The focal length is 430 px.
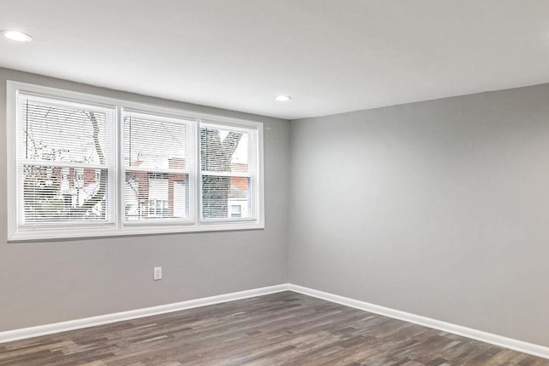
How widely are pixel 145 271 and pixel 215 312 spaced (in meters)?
0.91

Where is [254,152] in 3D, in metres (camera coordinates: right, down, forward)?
(-0.28, -0.40, 5.71)

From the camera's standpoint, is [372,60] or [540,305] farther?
[540,305]

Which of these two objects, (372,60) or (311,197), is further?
(311,197)

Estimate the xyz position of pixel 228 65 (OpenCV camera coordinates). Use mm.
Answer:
(-375, -947, 3412)

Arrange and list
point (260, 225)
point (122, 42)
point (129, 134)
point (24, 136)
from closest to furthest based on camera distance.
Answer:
point (122, 42) → point (24, 136) → point (129, 134) → point (260, 225)

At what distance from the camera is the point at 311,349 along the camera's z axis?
12.3ft

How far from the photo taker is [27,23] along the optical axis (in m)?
2.56

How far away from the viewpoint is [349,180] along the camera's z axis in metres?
5.37

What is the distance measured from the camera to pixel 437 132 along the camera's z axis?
4.62m

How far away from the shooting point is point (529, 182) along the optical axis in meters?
4.02

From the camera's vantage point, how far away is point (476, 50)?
122 inches

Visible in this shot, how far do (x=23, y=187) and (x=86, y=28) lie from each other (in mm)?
1854

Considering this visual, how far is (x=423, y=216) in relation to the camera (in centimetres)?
471

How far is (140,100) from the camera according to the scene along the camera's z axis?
4459 mm

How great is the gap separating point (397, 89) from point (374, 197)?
138 cm

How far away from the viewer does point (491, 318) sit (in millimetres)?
4220

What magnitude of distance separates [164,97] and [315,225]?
2548 millimetres

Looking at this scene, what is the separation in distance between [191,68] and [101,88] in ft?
4.05

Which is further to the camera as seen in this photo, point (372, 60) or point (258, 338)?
point (258, 338)

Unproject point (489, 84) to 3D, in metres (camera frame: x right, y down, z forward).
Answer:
(1.94, -0.90, 4.04)

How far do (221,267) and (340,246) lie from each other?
1.49 metres

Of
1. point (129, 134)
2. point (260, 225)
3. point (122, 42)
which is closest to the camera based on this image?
point (122, 42)
